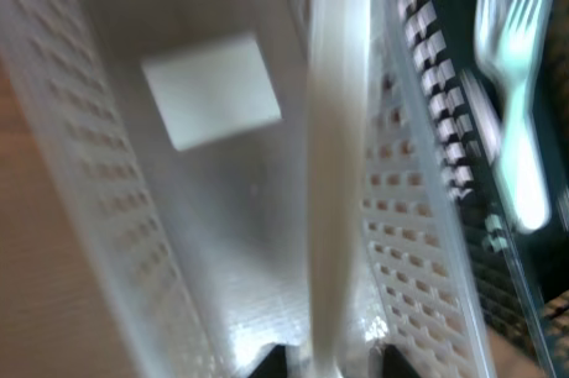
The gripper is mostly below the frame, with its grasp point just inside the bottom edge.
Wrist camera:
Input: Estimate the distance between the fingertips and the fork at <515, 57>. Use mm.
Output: 221
